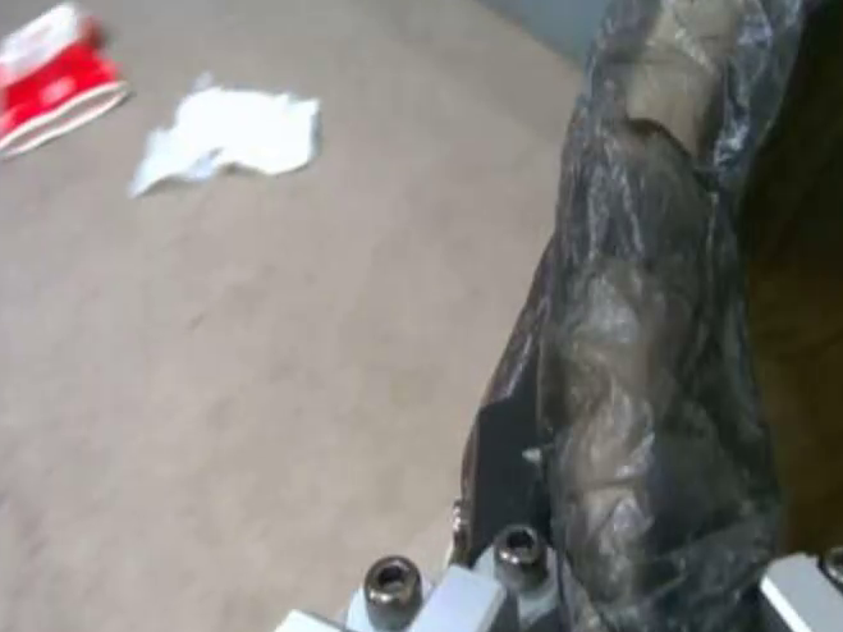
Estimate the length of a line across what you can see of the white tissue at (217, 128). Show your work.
Real size ≈ 21.4 cm
Edges: (147, 139), (319, 113)
Size in pixels = √((319 − 147)² + (139 − 113)²) = 174 px
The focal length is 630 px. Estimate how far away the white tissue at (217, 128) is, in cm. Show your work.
Depth = focal length × real size / size in pixels = 630 × 21.4 / 174 = 77.5 cm
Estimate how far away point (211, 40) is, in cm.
85.8
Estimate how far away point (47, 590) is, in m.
0.472
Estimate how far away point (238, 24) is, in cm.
87.1
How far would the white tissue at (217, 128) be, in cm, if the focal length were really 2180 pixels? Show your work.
Depth = focal length × real size / size in pixels = 2180 × 21.4 / 174 = 268.1 cm
